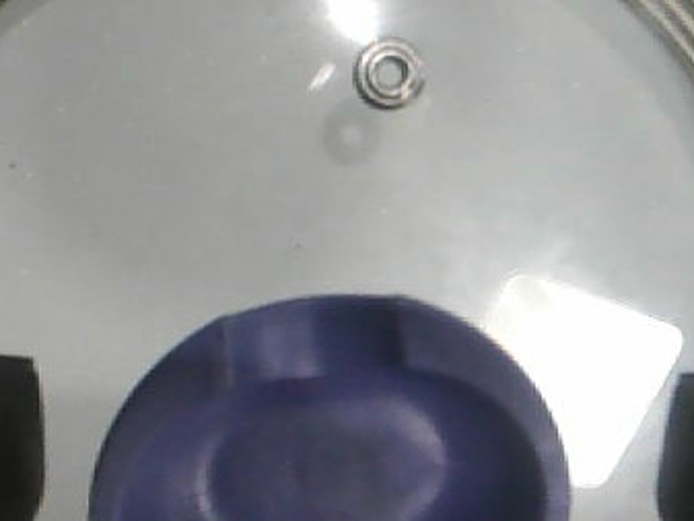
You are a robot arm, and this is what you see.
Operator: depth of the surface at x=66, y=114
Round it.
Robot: about 17 cm
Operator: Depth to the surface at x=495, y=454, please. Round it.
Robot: about 14 cm
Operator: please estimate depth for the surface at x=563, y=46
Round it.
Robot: about 17 cm
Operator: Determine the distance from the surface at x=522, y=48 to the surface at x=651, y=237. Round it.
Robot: about 4 cm
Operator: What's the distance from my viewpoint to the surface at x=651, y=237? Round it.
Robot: about 19 cm
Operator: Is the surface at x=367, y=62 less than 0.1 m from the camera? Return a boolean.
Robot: false
